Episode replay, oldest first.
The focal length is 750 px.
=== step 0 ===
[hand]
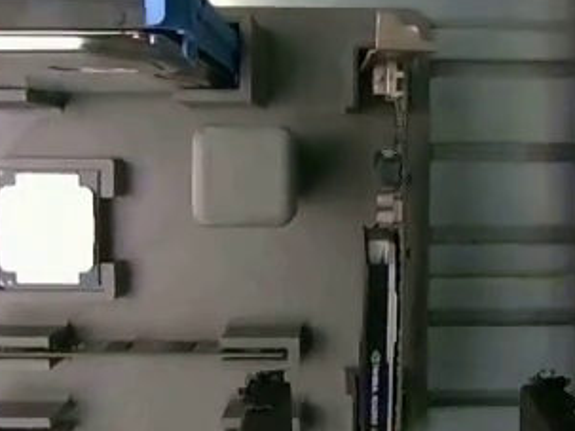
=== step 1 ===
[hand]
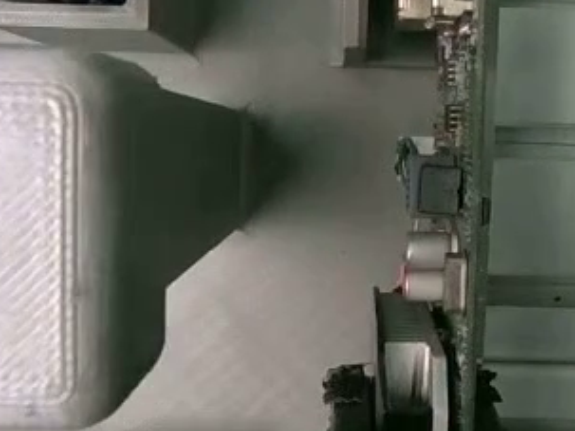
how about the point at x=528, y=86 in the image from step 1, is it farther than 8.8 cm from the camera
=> yep
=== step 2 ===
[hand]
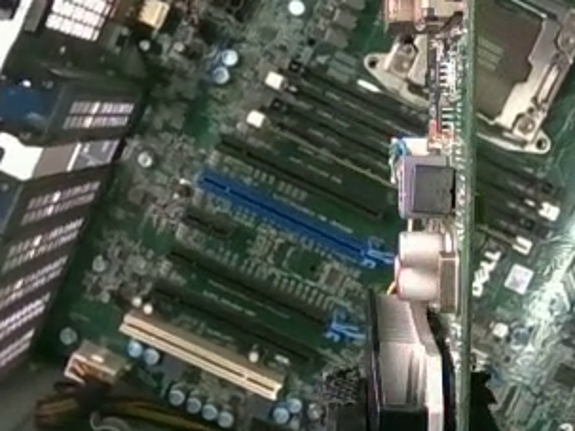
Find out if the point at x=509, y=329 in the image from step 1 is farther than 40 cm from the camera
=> nope
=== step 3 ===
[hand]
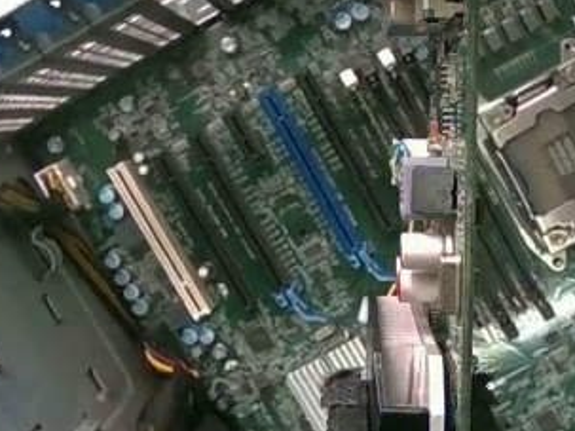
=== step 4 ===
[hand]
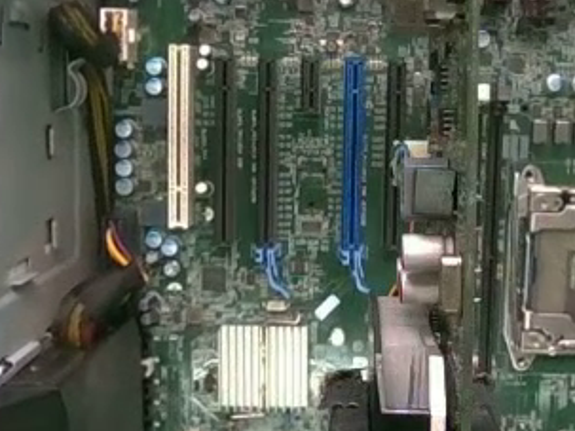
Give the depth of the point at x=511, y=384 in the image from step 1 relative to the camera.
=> about 20.0 cm
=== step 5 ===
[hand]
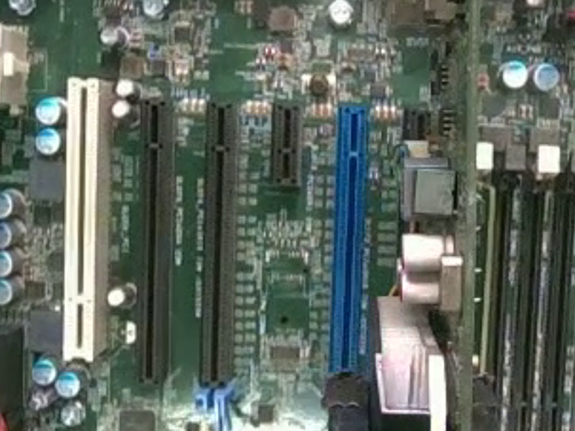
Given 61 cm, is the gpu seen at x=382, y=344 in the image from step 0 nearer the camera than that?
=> yep
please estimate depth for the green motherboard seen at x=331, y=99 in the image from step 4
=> about 35.8 cm
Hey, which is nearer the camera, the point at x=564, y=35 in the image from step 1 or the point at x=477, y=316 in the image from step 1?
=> the point at x=477, y=316 in the image from step 1
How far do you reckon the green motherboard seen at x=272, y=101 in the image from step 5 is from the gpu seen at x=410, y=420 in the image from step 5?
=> about 14.0 cm
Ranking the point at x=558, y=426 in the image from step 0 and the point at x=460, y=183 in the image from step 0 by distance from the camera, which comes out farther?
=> the point at x=460, y=183 in the image from step 0
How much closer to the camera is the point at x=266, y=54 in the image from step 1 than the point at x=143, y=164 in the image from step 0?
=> 16.6 cm
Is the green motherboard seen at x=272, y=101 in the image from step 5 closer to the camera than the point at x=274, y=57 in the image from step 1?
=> nope
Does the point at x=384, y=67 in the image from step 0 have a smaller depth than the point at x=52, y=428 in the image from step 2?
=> yep
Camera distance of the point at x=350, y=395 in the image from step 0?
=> about 34.8 cm
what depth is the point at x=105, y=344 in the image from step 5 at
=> about 24.4 cm
